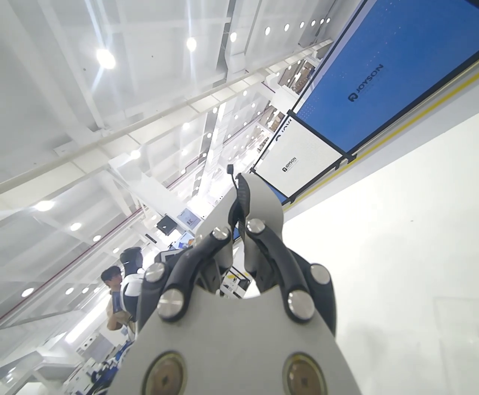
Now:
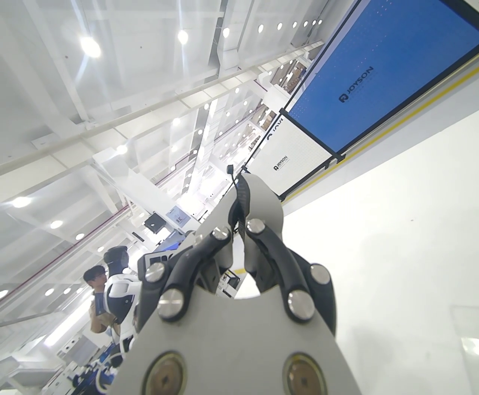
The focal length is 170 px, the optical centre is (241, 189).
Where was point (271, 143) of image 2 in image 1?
[280, 144]
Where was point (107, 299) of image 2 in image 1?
[123, 297]
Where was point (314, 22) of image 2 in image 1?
[322, 21]
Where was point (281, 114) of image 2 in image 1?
[289, 115]
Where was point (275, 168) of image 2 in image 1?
[284, 169]
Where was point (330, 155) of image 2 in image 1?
[340, 155]
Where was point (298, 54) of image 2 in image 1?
[306, 54]
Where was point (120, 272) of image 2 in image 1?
[135, 272]
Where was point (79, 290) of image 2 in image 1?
[96, 289]
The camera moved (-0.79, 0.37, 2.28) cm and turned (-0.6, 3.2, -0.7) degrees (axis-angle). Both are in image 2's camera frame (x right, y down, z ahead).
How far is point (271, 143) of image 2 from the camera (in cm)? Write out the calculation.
Match in image 1: (280, 144)
Lens distortion: small
With the camera's turn undone = (280, 144) rotated by (0.6, -3.2, 0.7) degrees = (271, 143)
Disparity in x = 271 - 271 = 0 px, too small to triangulate
Depth by eye: about 273.2 cm
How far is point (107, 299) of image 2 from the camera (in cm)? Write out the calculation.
Match in image 1: (123, 297)
Lens distortion: too large to triangulate
Depth by eye: about 143.2 cm
